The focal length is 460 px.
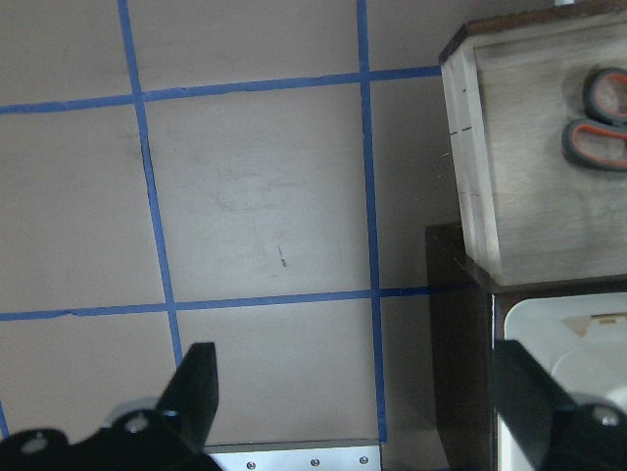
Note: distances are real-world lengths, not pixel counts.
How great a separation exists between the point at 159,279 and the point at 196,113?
0.635 ft

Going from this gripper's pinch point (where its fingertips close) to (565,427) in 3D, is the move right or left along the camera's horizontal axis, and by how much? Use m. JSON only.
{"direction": "right", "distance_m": 0.044}

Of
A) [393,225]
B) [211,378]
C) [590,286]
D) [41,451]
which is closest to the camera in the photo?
[41,451]

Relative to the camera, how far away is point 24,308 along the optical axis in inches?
21.42

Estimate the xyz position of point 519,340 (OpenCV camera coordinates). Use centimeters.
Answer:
(12.2, 6.5, 28.1)

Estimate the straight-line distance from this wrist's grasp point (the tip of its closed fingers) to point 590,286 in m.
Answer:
0.21

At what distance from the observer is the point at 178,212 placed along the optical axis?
51.2 cm

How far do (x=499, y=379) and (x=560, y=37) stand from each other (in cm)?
28.2

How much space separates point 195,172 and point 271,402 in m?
0.29

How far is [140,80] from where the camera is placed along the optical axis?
0.48 metres

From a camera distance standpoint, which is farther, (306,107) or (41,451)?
(306,107)

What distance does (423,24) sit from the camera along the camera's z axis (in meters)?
0.46

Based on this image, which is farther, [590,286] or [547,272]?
[547,272]

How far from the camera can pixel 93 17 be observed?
46.8cm

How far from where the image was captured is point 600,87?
14.20 inches

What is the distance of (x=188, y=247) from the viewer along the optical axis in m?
0.52

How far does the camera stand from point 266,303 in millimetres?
534

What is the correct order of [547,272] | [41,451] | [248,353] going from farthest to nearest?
[248,353] → [547,272] → [41,451]

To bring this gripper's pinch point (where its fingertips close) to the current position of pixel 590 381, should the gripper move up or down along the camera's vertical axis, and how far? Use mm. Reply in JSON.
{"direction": "down", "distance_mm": 33}

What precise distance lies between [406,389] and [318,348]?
11.7 cm

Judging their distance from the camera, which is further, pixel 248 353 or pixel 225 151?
pixel 248 353

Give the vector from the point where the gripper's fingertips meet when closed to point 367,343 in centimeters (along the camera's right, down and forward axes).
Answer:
(4.3, 9.1, 38.2)

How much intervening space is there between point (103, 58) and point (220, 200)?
7.46 inches

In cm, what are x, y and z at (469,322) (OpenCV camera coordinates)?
(11.6, 6.9, 35.9)

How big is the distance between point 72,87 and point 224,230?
0.22 meters

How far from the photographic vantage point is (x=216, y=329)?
54.3 centimetres

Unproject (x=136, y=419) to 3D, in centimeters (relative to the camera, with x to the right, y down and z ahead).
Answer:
(-4.0, 4.0, 9.9)
